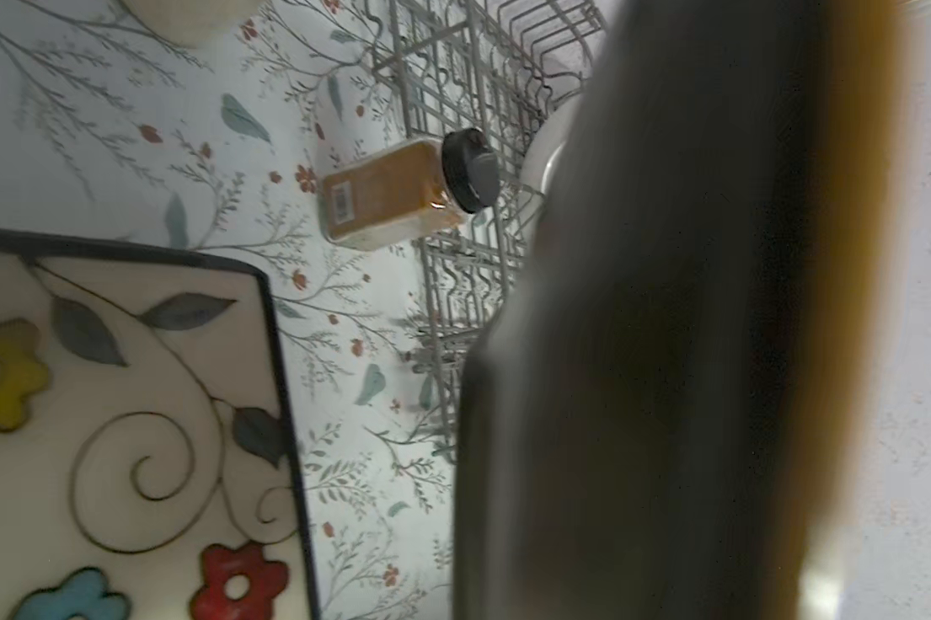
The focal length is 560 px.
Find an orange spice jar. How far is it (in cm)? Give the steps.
Pixel: (417, 186)
Opposite edges: (321, 216), (497, 164)
Size in pixels = sqrt((497 - 321)^2 + (216 - 164)^2) = 184 px
Real size: about 11.2 cm
Depth = focal length * real size / size in pixels = 560 * 11.2 / 184 = 34.1 cm
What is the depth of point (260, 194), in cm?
31.4
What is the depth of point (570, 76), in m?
0.776
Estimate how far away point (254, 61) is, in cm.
32.1
